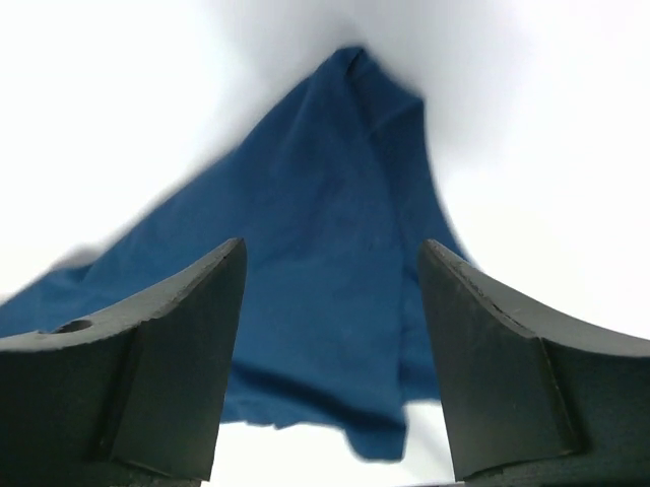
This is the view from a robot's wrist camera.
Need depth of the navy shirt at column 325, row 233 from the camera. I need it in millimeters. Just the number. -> 225
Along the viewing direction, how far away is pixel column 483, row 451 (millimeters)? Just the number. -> 88
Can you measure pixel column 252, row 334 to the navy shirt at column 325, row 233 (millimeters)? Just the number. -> 97
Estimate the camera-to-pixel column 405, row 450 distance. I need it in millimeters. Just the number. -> 296
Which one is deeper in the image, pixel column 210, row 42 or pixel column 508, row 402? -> pixel column 210, row 42
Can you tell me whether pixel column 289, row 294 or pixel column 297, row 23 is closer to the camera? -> pixel column 297, row 23
